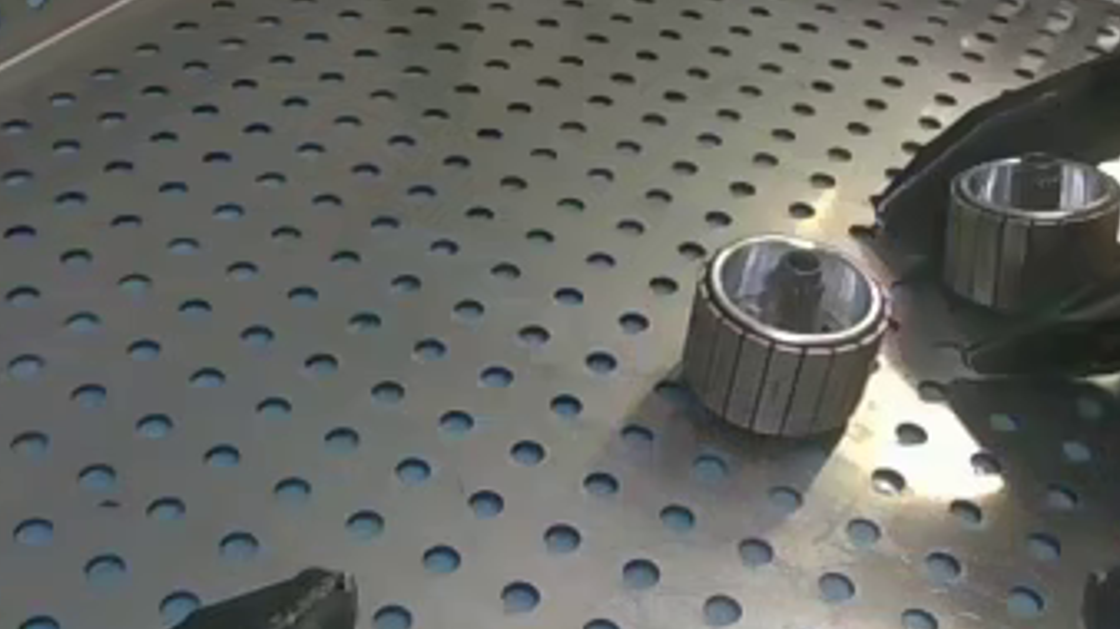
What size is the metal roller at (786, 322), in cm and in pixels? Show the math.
True size ~ 3.6 cm
Edge pixels: (755, 433), (810, 242)
Apparent size = sqrt((810 - 755)**2 + (433 - 242)**2) = 199 px
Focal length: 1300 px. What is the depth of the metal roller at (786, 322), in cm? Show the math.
Depth = focal length * true size / apparent size = 1300 * 3.6 / 199 = 23.5 cm
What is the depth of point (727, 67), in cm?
34.3
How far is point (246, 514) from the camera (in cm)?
22.0
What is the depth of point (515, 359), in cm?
25.5
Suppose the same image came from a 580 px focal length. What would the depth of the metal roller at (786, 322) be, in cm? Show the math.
Depth = focal length * true size / apparent size = 580 * 3.6 / 199 = 10.5 cm
